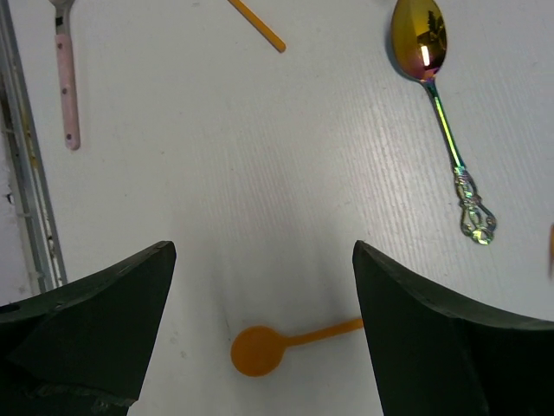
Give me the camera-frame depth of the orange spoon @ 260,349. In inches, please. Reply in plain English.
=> Somewhere near 11.5 in.
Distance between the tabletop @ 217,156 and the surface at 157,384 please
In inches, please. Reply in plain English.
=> Roughly 8.7 in.
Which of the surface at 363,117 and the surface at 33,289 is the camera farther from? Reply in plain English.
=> That would be the surface at 33,289.
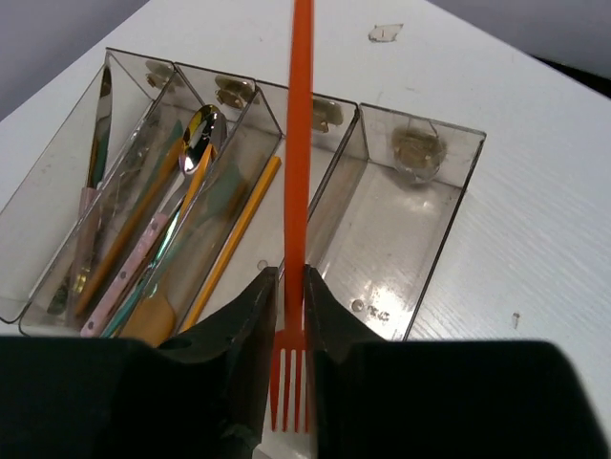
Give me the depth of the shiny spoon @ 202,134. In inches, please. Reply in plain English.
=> Somewhere near 12.4 in.
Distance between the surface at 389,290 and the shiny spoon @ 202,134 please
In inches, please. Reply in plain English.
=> Roughly 7.8 in.
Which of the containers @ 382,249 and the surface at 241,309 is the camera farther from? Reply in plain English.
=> That would be the containers @ 382,249.
